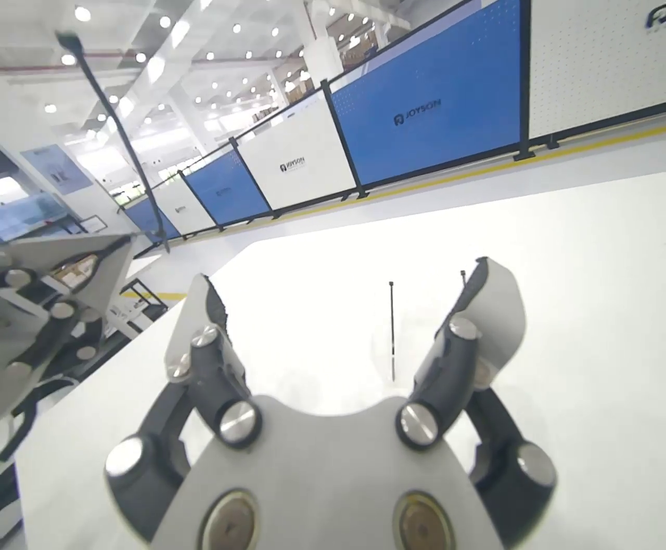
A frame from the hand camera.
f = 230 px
[request] The point at (255, 64) and the point at (617, 159): which is further from the camera? Return JSON.
[reply] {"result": "point at (255, 64)"}
[request] Depth reading at the point at (286, 210), in feet? Return JSON.
[reply] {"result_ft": 9.6}
[request] How far from the camera would you say the point at (539, 41) is, in feet? Return JSON.
[reply] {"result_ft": 3.2}
